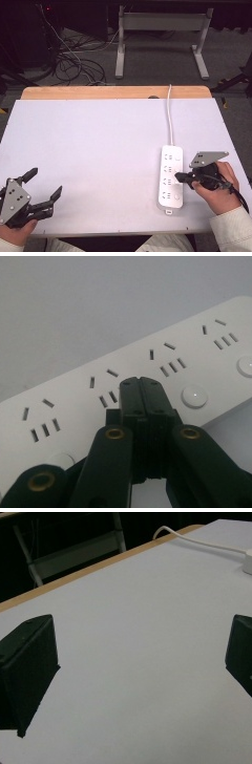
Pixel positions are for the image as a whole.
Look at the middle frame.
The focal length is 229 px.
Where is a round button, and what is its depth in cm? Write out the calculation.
Location: (194, 396)
Edge pixels: (182, 397), (207, 397)
Span in the image = 207 - 182 = 25 px
Physical span ≈ 1.5 cm
Depth = focal length · physical span / span in the image = 229 · 1.5 / 25 = 13.7 cm
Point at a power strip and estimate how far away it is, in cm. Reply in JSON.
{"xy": [65, 398], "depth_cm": 13.4}
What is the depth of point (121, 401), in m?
0.087
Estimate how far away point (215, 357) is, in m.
0.145
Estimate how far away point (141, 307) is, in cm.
20.5
